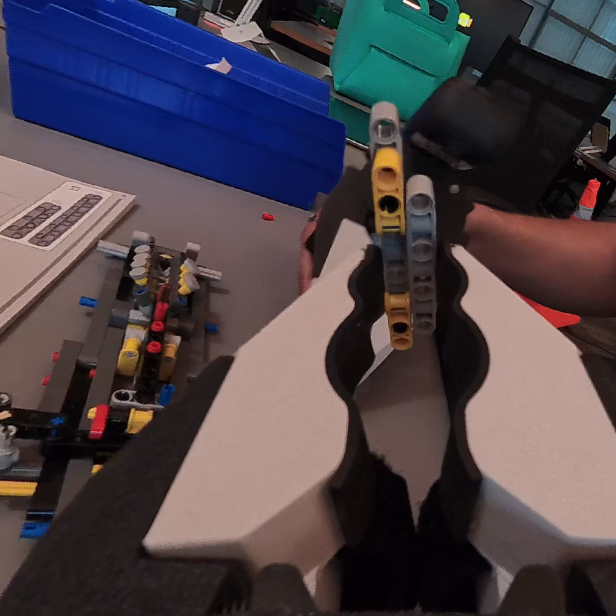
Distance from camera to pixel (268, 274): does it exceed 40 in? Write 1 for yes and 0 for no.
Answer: 0
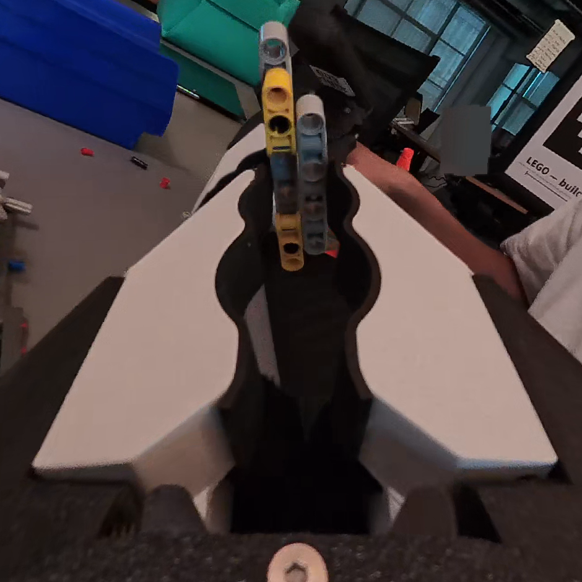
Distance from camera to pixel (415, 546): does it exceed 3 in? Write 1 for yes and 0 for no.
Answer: 0
